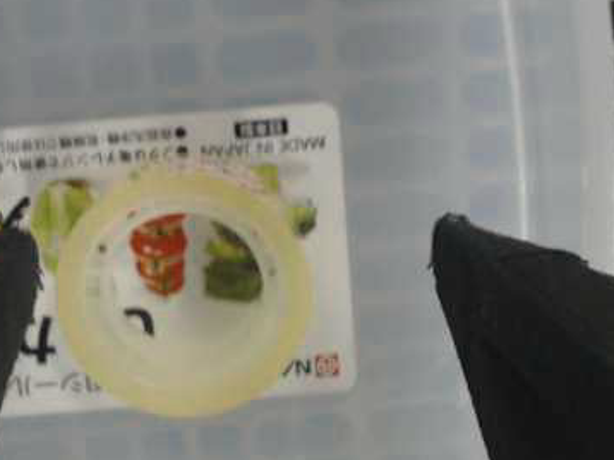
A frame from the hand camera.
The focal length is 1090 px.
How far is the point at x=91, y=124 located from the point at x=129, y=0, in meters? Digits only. 0.022
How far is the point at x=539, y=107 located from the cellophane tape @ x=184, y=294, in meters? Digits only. 0.069
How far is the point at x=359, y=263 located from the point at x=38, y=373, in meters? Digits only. 0.060
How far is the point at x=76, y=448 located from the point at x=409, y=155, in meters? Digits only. 0.080
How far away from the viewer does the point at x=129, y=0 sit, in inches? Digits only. 7.0
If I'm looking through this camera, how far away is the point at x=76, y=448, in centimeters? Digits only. 19.7
